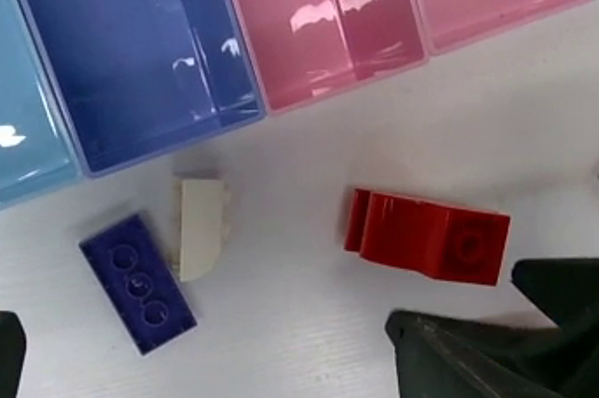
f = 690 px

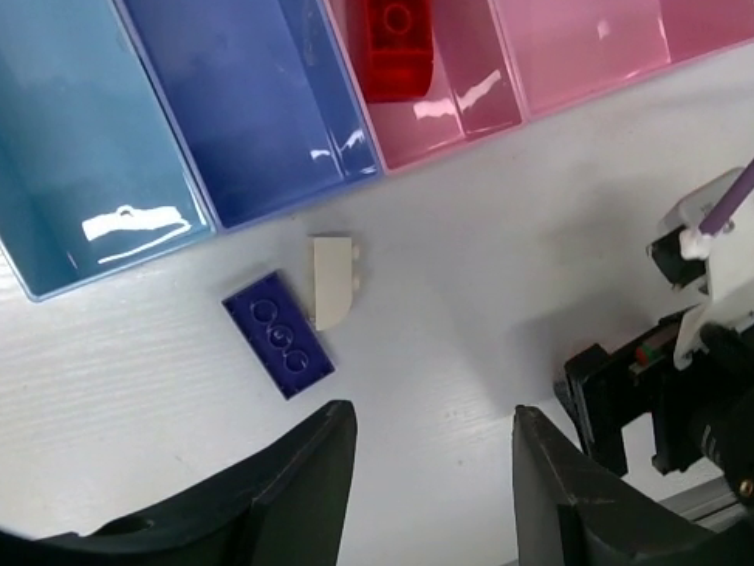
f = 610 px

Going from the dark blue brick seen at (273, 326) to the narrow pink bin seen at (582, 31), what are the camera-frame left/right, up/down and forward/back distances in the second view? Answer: 17.3 centimeters to the right, 17.5 centimeters up, 3.3 centimeters forward
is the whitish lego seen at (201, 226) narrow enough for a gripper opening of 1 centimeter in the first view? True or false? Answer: False
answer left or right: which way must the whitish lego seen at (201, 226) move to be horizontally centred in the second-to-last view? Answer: Right
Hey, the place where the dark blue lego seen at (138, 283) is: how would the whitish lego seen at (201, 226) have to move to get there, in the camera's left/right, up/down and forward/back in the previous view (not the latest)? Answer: 3.1 centimeters to the left, 2.7 centimeters down, 2.0 centimeters forward
